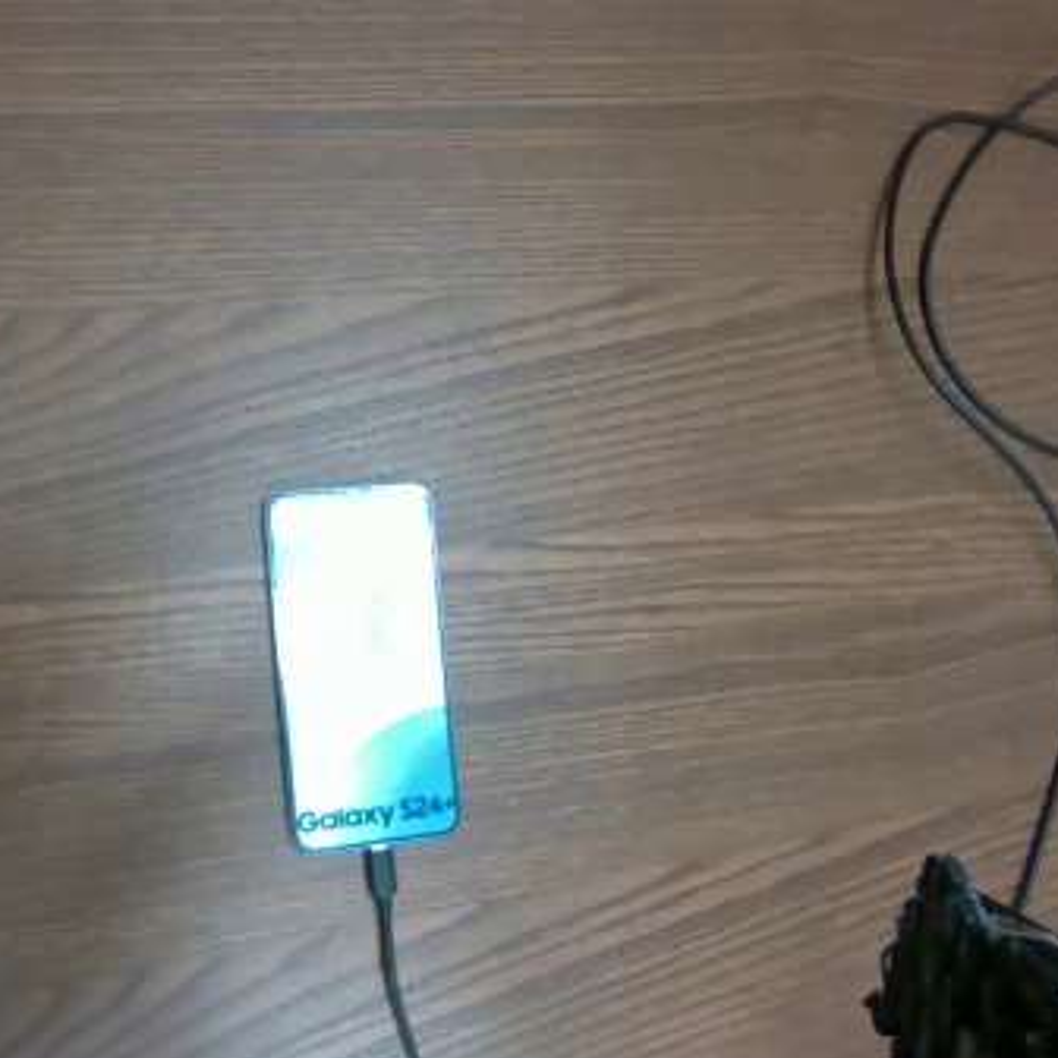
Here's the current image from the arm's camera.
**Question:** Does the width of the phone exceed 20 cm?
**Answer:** No

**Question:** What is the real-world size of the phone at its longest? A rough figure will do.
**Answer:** Approximately 16 cm

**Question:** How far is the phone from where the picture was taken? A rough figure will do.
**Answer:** Approximately 45 cm

